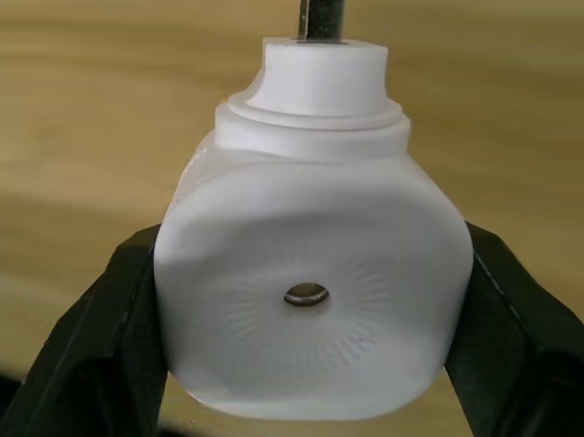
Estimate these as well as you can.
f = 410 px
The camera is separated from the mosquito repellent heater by 7.5 cm.
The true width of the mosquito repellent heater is 5.4 cm.
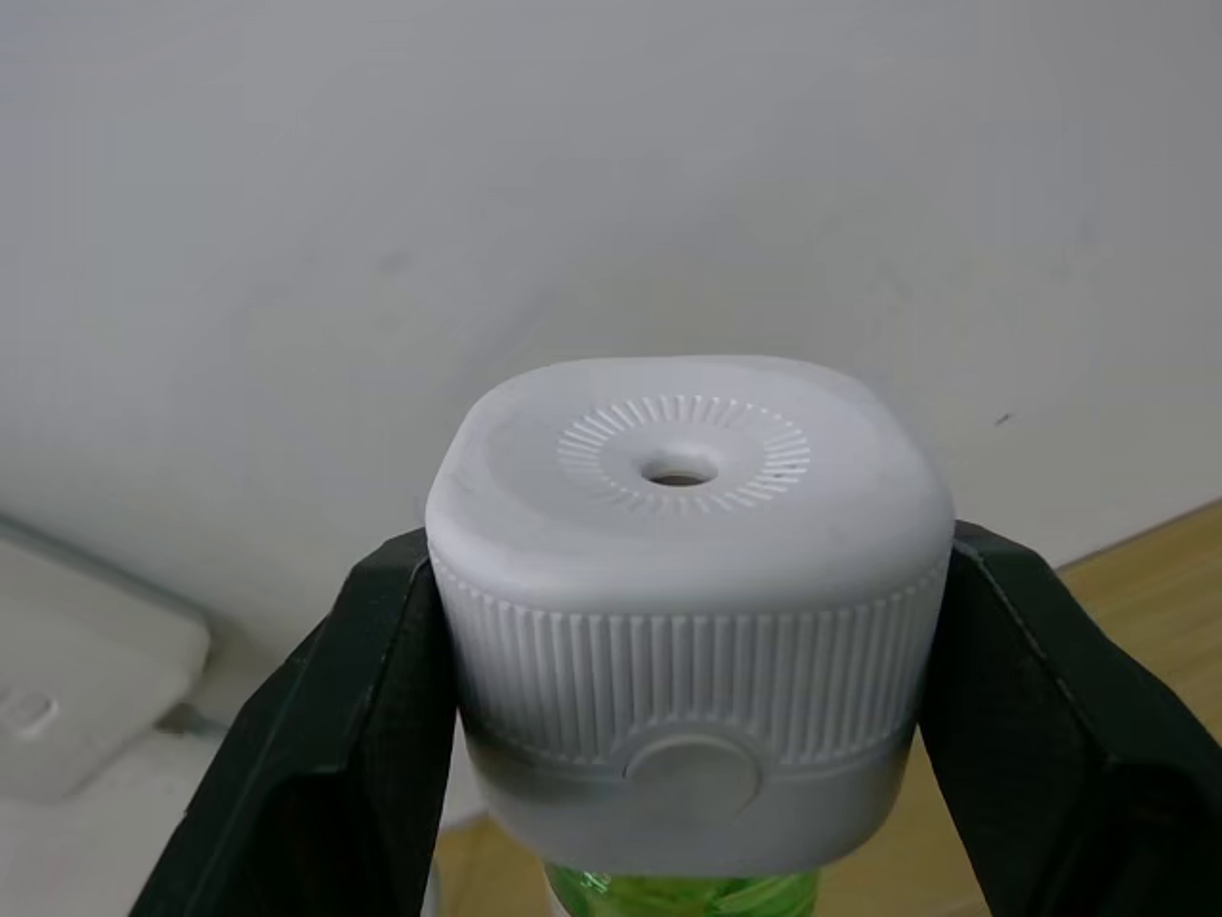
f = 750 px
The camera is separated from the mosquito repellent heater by 6.4 cm.
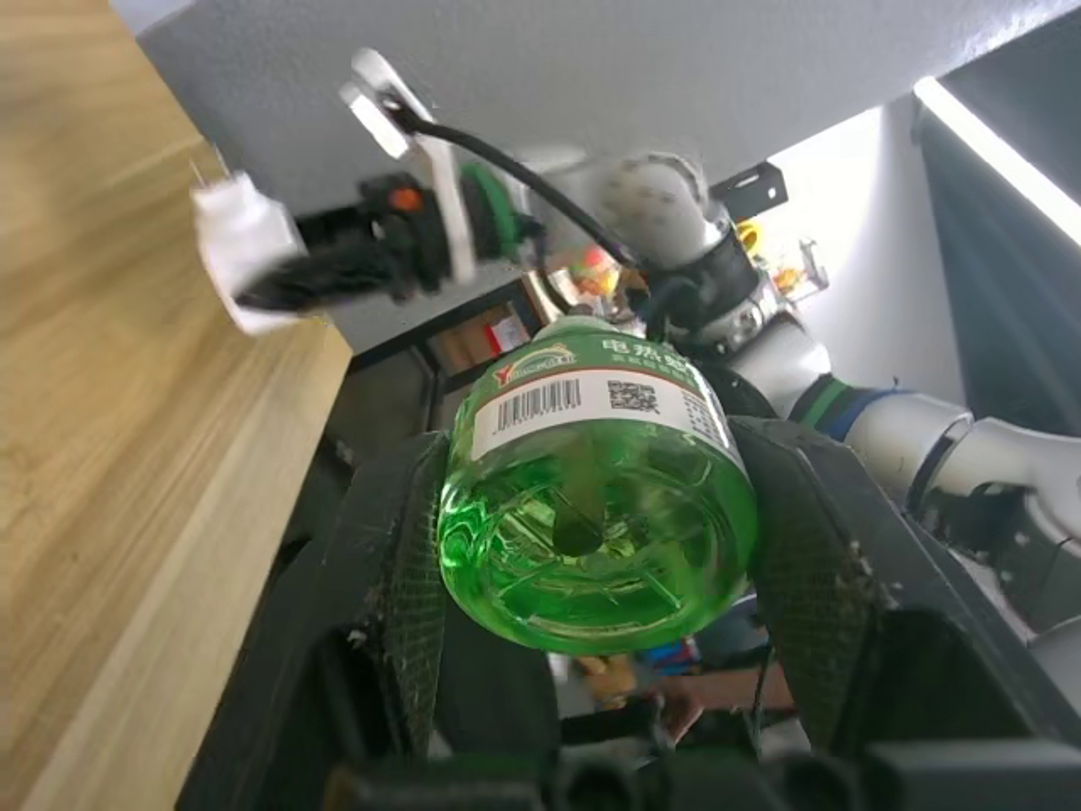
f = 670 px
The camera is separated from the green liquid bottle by 8.7 cm.
